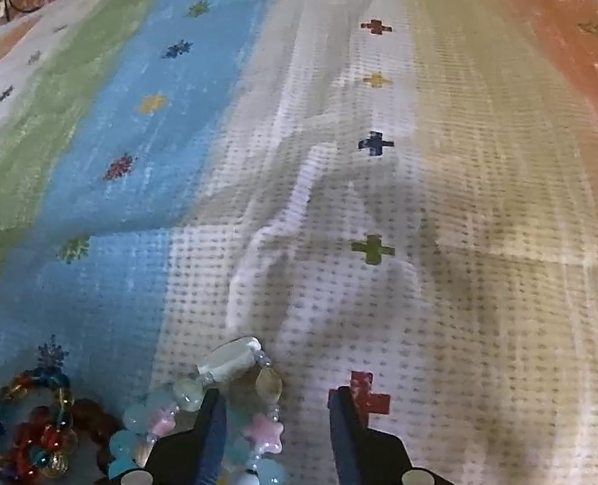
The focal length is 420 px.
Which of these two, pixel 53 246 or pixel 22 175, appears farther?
pixel 22 175

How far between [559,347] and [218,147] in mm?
181

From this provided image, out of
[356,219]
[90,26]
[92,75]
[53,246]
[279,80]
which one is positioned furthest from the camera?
[90,26]

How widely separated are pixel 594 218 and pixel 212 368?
172mm

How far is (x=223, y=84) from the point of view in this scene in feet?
0.803

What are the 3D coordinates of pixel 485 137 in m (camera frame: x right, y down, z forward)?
(0.089, -0.053, 0.186)

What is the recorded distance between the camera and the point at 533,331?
0.437 feet

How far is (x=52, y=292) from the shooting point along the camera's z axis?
0.184m

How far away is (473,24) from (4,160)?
0.353 metres

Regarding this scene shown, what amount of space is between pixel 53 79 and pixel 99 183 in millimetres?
179

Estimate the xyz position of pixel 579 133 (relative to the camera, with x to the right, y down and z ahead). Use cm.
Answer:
(14.4, -6.2, 17.9)

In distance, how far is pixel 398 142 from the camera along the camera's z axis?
0.191 meters

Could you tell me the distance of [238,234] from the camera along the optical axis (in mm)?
176

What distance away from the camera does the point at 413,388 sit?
0.130 meters

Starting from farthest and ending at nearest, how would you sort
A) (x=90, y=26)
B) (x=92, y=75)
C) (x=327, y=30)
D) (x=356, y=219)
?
1. (x=90, y=26)
2. (x=92, y=75)
3. (x=327, y=30)
4. (x=356, y=219)

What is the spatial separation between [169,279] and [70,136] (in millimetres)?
160

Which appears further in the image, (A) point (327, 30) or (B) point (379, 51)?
(A) point (327, 30)

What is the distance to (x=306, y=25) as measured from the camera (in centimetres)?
26.7

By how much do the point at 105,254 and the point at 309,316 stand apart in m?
0.106

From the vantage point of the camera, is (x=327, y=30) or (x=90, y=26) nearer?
(x=327, y=30)

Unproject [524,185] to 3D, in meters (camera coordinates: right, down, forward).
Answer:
(0.100, -0.028, 0.168)

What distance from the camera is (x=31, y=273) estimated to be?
0.637 feet

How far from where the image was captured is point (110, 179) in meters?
0.220
